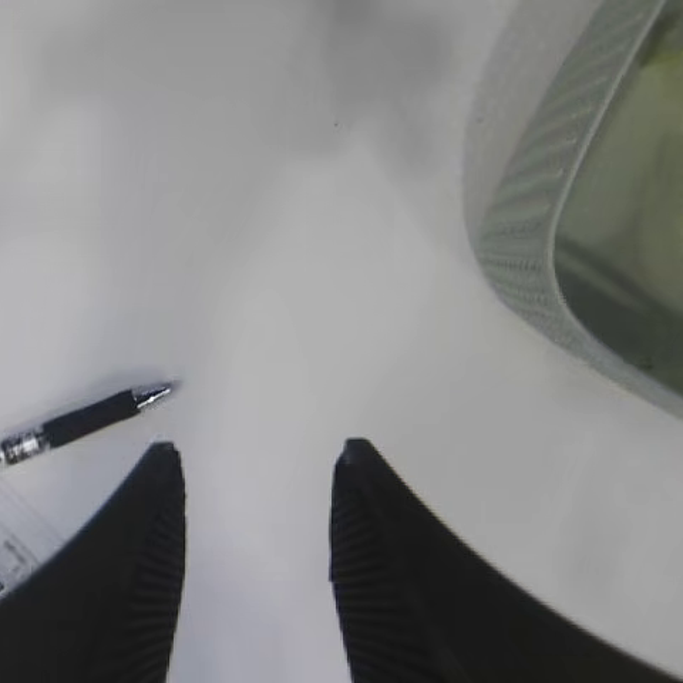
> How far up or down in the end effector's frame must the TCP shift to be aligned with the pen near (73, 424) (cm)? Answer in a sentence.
The up/down move of the end effector in its own frame that lines it up with the pen near (73, 424) is 8.5 cm down.
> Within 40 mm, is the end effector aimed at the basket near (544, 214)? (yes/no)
no
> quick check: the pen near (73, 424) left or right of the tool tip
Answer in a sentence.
To bring the tool in line with the pen near (73, 424), nudge it left.
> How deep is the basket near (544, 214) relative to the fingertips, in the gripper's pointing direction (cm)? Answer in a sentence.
Along the gripper's pointing direction, the basket near (544, 214) lies ahead of the fingertips by 10.7 cm.
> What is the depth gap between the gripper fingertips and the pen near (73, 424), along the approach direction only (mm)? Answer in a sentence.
Projected onto the approach axis, the distance from the fingertips to the pen near (73, 424) comes to 142 mm.
